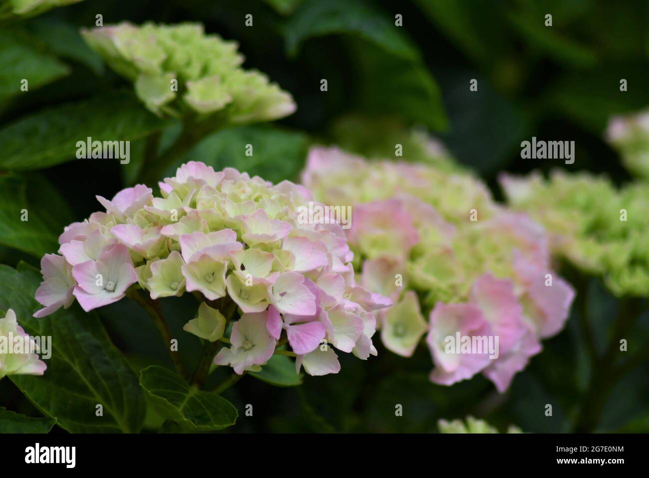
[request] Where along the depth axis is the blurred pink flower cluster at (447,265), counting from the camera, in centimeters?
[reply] Around 48.7 cm.
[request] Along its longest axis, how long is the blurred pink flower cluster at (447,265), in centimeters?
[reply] I'd say 14.5 cm.
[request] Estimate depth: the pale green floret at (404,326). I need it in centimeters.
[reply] 47.7 cm, roughly.
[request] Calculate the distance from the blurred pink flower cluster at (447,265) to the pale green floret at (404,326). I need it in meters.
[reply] The distance is about 0.036 m.
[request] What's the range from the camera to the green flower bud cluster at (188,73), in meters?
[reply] 0.481 m, roughly.
